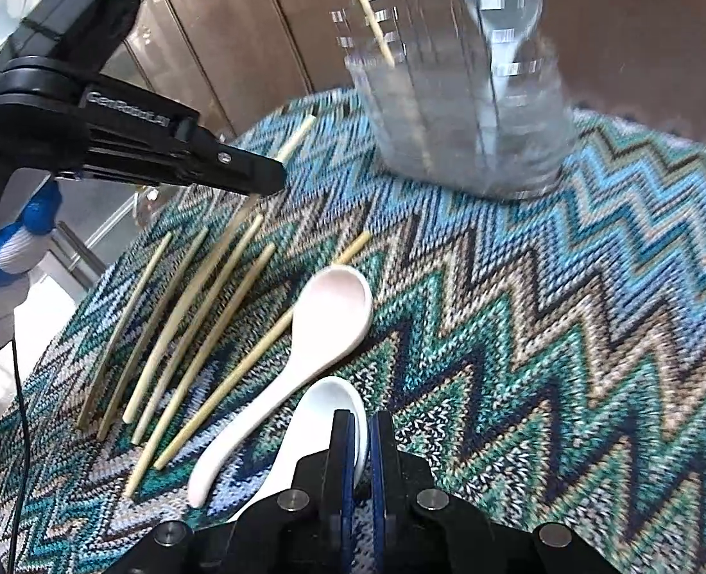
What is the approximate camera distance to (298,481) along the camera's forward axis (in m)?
0.084

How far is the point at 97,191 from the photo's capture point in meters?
0.961

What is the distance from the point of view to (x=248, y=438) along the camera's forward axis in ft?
0.613

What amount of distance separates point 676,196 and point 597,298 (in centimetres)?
11.6

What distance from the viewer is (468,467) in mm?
149

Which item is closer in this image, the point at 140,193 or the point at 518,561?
the point at 518,561

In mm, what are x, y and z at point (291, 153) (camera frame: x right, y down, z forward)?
(-60, -131, 369)

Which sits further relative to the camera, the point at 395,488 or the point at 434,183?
the point at 434,183

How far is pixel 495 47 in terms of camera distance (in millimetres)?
183

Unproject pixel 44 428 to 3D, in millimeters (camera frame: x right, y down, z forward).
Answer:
(-257, 109, 237)

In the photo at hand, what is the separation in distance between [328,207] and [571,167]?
184 mm

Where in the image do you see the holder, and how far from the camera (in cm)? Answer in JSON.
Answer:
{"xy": [461, 95], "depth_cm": 20.4}

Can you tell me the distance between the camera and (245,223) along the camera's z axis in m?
0.314

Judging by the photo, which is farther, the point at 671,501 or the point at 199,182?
the point at 199,182

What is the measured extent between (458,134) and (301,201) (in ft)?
0.447

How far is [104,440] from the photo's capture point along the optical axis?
21.3 centimetres

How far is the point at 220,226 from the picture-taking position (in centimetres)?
32.4

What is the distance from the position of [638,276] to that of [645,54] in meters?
0.208

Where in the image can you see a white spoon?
(317, 416)

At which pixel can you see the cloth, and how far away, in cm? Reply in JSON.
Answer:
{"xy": [609, 332], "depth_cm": 16.6}
